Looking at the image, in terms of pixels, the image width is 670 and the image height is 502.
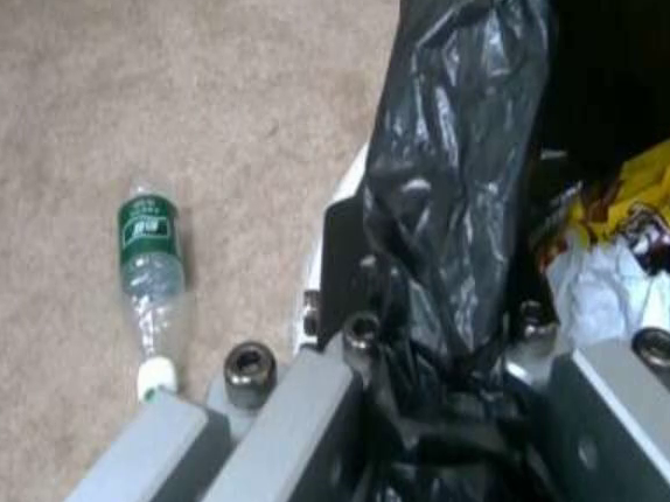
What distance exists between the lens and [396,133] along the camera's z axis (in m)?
0.104

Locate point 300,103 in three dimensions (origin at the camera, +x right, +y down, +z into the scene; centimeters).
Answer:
(-3.9, -12.5, 65.3)

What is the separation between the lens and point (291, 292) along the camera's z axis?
0.524 metres

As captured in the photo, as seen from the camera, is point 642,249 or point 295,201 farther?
point 295,201

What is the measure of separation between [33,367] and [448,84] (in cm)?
50.6

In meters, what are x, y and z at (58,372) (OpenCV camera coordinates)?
(-0.238, 0.079, 0.504)

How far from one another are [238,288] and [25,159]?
302 mm

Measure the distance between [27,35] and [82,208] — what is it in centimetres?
29.3

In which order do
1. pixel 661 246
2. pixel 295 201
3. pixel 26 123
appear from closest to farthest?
1. pixel 661 246
2. pixel 295 201
3. pixel 26 123

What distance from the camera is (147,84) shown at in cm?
69.3

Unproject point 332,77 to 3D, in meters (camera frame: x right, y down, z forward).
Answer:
(-0.003, -0.152, 0.671)

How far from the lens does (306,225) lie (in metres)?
0.563

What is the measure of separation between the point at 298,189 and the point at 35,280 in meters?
0.261

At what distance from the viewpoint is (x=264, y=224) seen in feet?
1.864

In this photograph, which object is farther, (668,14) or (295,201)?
(295,201)

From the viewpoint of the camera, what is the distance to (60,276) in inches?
21.89

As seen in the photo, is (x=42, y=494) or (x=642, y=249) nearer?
(x=642, y=249)

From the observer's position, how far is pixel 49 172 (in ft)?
2.065

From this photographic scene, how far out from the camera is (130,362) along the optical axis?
1.649 feet

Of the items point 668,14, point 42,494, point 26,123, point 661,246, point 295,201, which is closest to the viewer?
point 668,14

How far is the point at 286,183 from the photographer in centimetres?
59.3

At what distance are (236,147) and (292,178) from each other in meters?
0.075

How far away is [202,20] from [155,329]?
0.385m
